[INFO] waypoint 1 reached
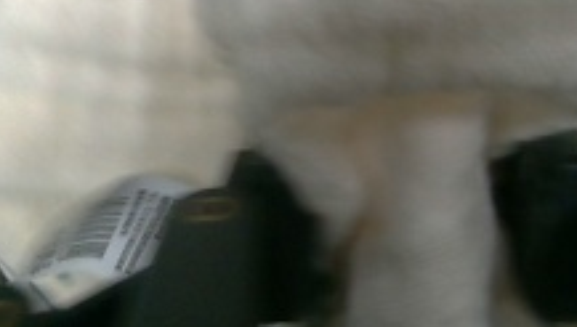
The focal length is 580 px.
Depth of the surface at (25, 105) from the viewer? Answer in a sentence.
Looking through the camera, the surface at (25, 105) is about 10.0 cm away.
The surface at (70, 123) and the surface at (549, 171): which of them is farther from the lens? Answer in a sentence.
Depth comparison of the surface at (70, 123) and the surface at (549, 171): the farther is the surface at (70, 123).
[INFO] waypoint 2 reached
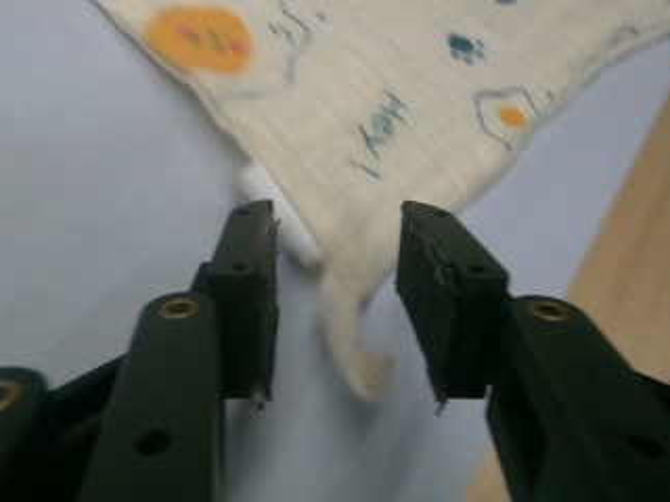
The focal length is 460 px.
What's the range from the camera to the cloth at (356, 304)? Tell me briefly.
The depth of the cloth at (356, 304) is 11.2 cm.
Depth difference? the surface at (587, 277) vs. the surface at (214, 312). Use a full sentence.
The depth of the surface at (587, 277) minus the depth of the surface at (214, 312) comes out to 9.3 cm.
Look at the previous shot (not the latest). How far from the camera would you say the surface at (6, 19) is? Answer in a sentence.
The surface at (6, 19) lies at roughly 10.9 cm from the camera.
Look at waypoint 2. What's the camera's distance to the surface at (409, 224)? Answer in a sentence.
The camera sees the surface at (409, 224) at a depth of 10.1 cm.
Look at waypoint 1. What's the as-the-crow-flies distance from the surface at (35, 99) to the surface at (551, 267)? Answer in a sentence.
Taking depth into account, the surface at (35, 99) and the surface at (551, 267) are 8.4 cm apart.
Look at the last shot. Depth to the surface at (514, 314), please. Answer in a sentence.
In camera coordinates, the surface at (514, 314) has a depth of 7.5 cm.
